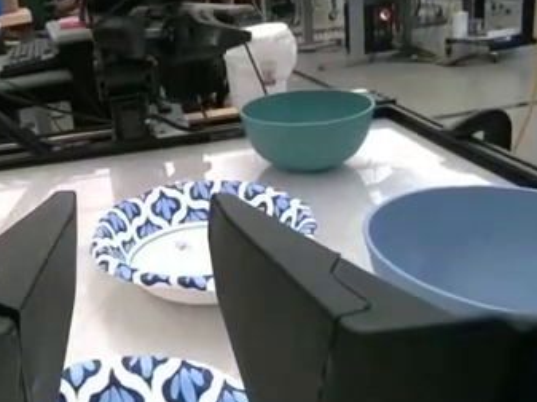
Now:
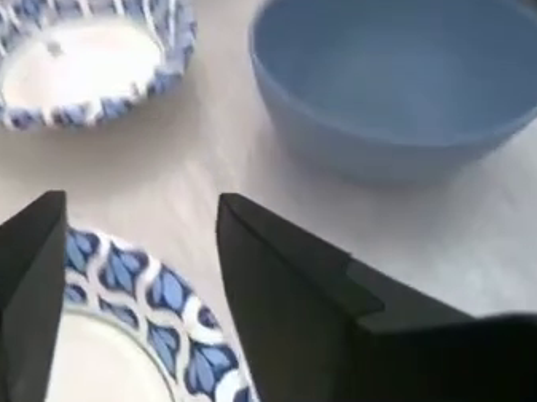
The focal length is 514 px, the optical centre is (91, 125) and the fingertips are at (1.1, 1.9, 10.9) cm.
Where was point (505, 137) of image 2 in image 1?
out of view
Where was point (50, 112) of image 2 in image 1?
[176, 277]
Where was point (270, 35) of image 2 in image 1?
[385, 231]
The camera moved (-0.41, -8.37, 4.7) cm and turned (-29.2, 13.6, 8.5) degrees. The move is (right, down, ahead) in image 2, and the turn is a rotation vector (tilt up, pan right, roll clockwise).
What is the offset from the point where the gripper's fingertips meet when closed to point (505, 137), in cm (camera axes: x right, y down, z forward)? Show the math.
In image 1: out of view, so can't triangulate
Depth ≈ 24.5 cm
Right of the camera ≈ 20.1 cm
Down from the camera ≈ 0.6 cm
Offset = (right, down, depth) - fingertips = (20.1, 0.6, 24.5) - (1.1, 1.9, 10.9) = (19.0, -1.3, 13.6) cm
Would the fingertips close on that exact spot? no
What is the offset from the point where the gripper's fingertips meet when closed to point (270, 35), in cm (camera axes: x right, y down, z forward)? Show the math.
In image 1: (385, 231)
Lens distortion: small
Without the rotation = (385, 231) rotated by (29.2, -13.6, -8.5) degrees = (240, -70)
Shift in y = -70 - 35 = -105 px
Pixels from centre = -70 - 125 = -195 px
Depth = (focal length * move down - pixels from centre * move ahead) / shift = (514 * (-8.37) - (-195) * 4.7) / (-105) = (-4302.18 - (-916.5)) / (-105) = -3385.68 / (-105) = 32.2 cm
Right of the camera = (x - centre x) * depth / focal length = (270 - 91) * 32.2 / 514 = 11.2 cm
Down from the camera = (y - centre y) * depth / focal length = (35 - 125) * 32.2 / 514 = -5.6 cm
Offset = (right, down, depth) - fingertips = (11.2, -5.6, 32.2) - (1.1, 1.9, 10.9) = (10.1, -7.5, 21.3) cm
Would the fingertips close on that exact spot? no
